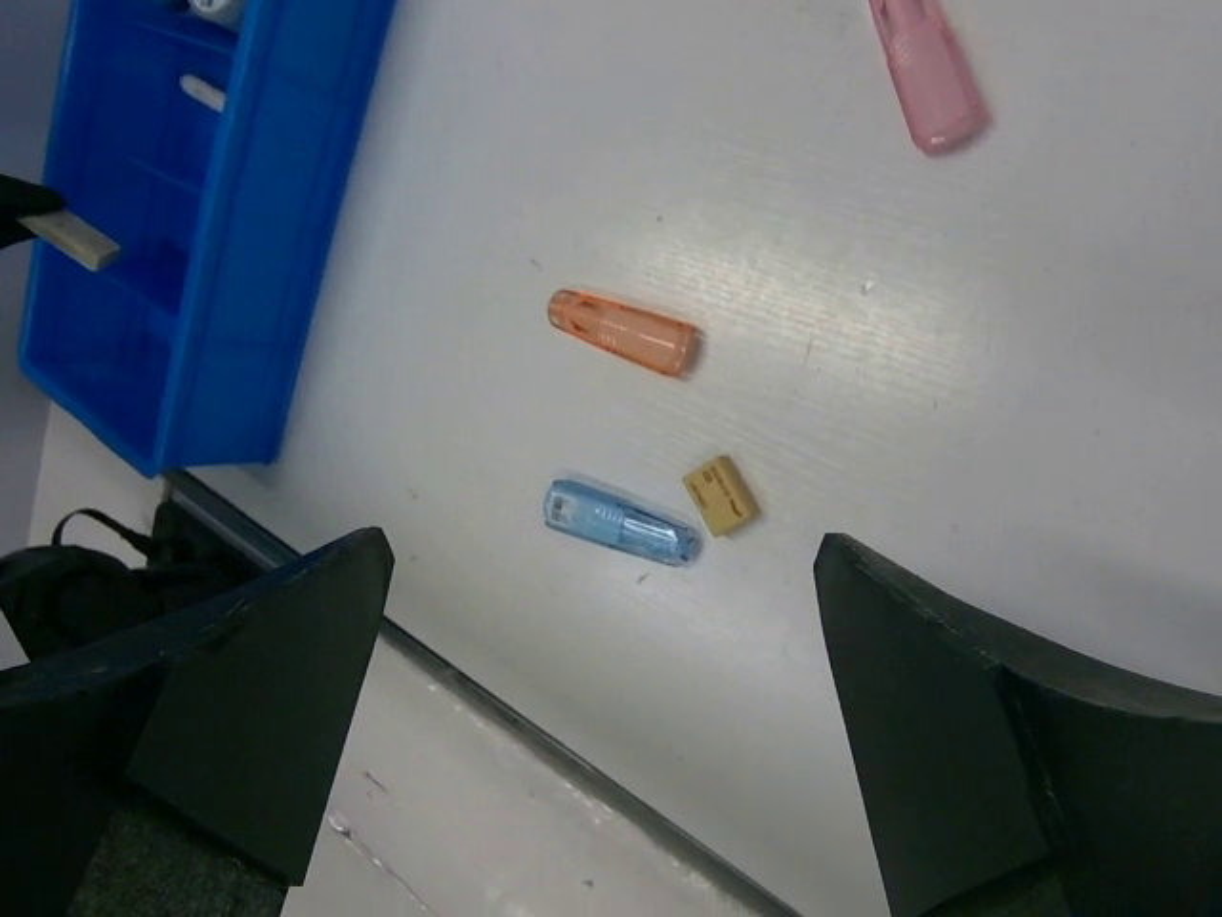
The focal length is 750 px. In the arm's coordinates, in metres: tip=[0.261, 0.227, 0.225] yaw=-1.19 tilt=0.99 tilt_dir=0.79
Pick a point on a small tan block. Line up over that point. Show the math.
Small tan block: pixel (715, 486)
Going straight down, the gripper lands at: (863, 497)
Error right in the image ≈ -0.064 m
Error up in the image ≈ 0.004 m
Image right, in the arm's axes = (cos(yaw), sin(yaw)) = (cos(-1.19), sin(-1.19)) = (0.372, -0.928)
Image up, in the arm's axes = (-sin(yaw), cos(yaw)) = (0.928, 0.372)
Move = error right * image right + error up * image up = -0.064 * (0.372, -0.928) + 0.004 * (0.928, 0.372) = (-0.020, 0.061) m
Target = tip + move = (0.261, 0.227) + (-0.020, 0.061) = (0.241, 0.288) m
Distance to move = sqrt((-0.020)^2 + 0.061^2) = 0.064 m
Lined up already (within 0.02 m)? 0.064 >= 0.02, so no
